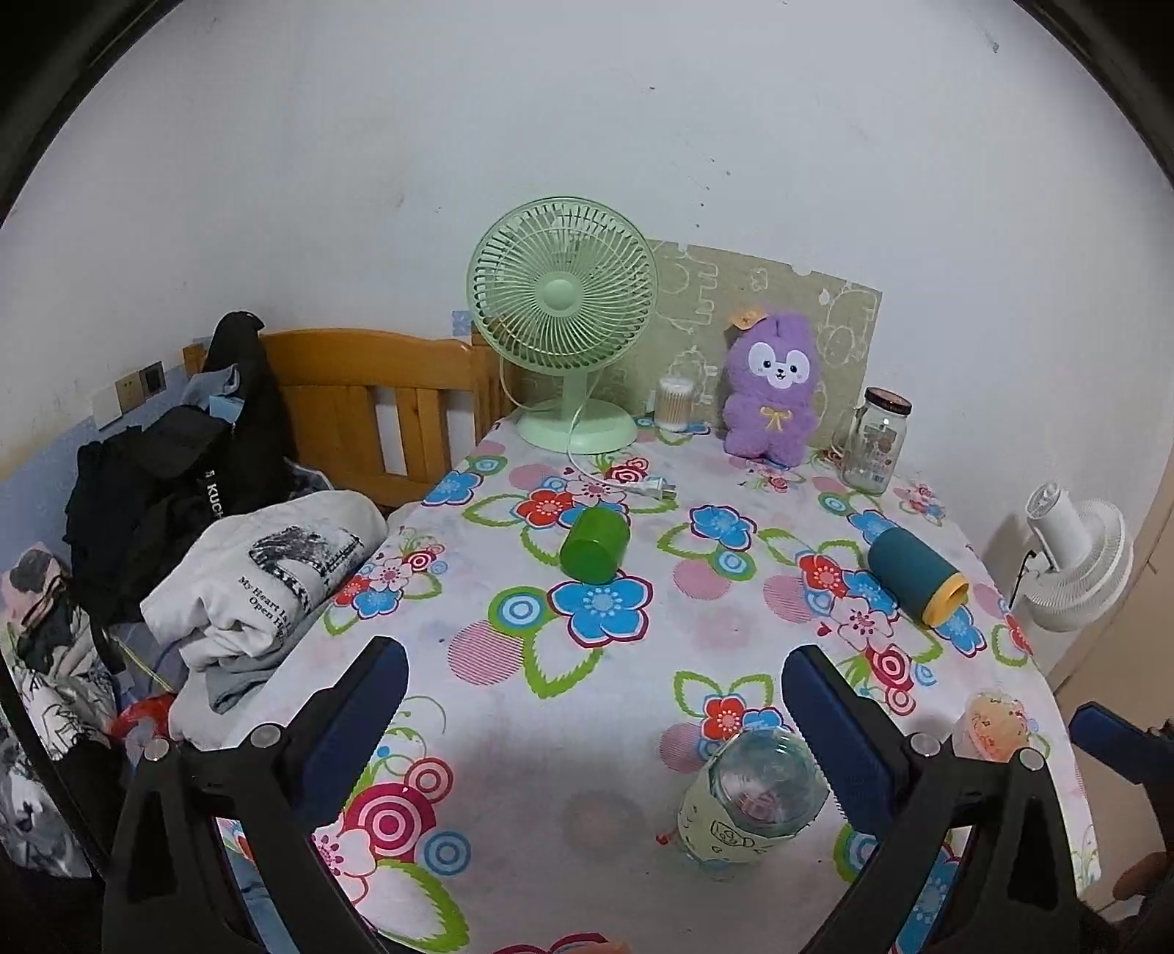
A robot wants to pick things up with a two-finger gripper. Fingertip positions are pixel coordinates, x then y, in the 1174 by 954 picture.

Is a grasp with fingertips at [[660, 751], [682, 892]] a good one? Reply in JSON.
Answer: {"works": false, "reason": "slips"}

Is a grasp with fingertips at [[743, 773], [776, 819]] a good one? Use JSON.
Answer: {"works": false, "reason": "too_narrow"}

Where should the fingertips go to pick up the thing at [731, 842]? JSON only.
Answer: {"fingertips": [[692, 757], [802, 852]]}

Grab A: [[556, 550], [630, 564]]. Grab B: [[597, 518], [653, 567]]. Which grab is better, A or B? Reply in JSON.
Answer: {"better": "A", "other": "slips"}

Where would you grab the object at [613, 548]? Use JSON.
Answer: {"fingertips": [[550, 548], [642, 561]]}

